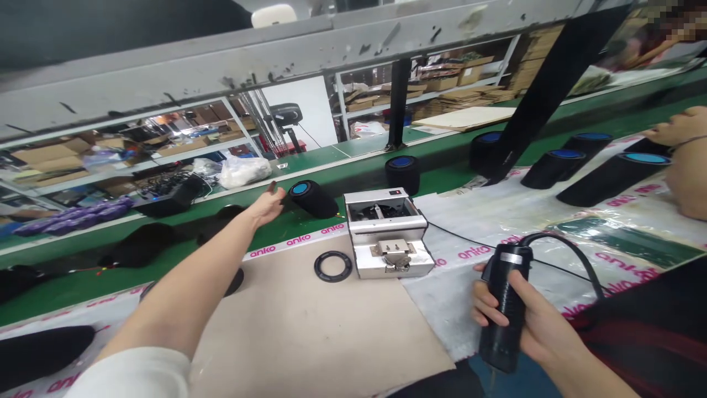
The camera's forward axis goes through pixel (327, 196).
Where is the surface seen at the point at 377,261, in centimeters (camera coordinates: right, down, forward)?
(8.5, 14.7, 29.3)

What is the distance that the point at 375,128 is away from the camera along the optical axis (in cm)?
196.9

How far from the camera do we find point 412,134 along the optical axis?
95.2 centimetres

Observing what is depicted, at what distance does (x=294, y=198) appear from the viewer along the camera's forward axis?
435mm

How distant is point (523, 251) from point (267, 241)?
0.592m

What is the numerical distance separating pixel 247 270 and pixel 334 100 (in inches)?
85.38

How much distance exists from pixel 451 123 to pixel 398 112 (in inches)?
18.32

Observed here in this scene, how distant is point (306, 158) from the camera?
3.886 ft

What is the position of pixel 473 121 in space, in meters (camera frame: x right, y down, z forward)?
(0.728, -0.501, 0.859)

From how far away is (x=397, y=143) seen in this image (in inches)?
30.94

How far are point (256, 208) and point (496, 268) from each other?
1.434 feet

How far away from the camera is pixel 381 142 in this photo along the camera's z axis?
0.932m

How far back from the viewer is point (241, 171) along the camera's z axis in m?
0.770

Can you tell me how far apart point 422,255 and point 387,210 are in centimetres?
12.9

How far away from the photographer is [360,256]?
305 millimetres

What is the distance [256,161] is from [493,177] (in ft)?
2.824

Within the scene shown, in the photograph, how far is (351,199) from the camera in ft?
1.157

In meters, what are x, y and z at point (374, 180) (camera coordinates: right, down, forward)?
(0.169, -0.077, 0.617)
